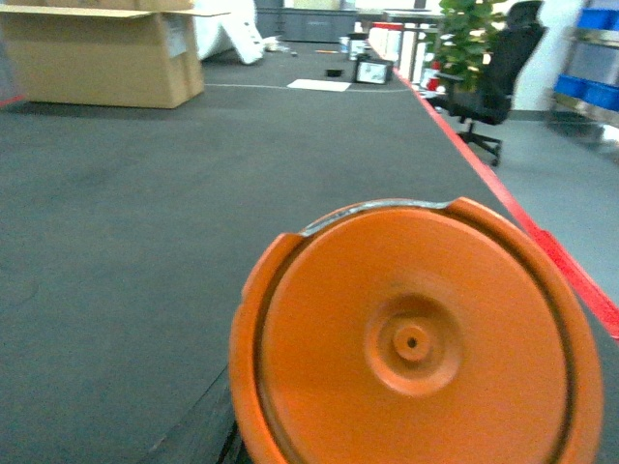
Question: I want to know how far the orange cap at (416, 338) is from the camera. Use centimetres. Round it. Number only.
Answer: 7

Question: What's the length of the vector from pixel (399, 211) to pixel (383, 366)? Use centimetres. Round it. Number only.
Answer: 3

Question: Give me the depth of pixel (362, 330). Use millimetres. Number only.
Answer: 76

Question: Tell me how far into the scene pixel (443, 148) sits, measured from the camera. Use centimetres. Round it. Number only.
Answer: 94

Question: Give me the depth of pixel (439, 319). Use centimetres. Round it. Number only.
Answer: 7

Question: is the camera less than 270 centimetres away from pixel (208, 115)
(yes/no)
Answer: yes

